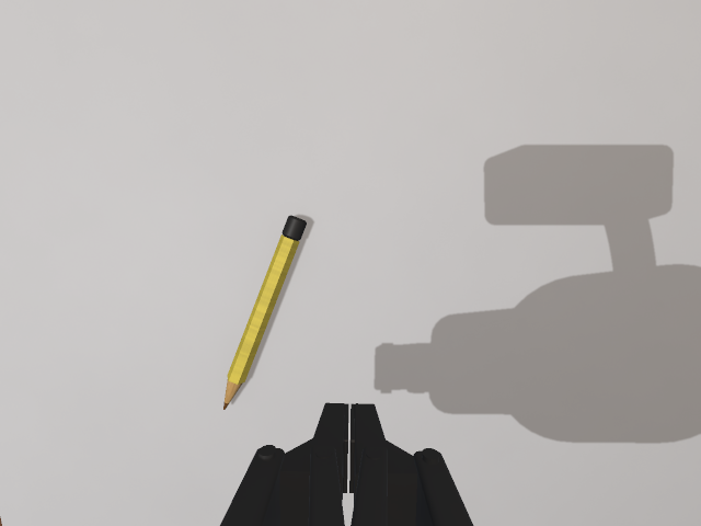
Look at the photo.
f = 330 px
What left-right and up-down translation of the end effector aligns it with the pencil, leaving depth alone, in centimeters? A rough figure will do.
In the plane perpendicular to the gripper's axis, the tool must move to align with the pencil by 4cm to the left and 4cm up.
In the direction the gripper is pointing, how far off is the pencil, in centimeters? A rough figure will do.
The approach depth from the fingertips to the pencil is about 3cm.
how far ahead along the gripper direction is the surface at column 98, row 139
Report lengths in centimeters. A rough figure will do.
In the pointing direction, the distance still to close between the jaws and the surface at column 98, row 139 is 4cm.
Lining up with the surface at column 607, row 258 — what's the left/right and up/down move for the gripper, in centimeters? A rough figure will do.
Centering the claw on the surface at column 607, row 258 means moving it 12cm to the right and 6cm up.
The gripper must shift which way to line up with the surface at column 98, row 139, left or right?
The lateral correction needed for the surface at column 98, row 139 is to the left.
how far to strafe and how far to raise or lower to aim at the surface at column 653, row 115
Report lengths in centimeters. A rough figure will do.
The end effector points straight at the surface at column 653, row 115 after shifting 14cm to the right and 12cm up.
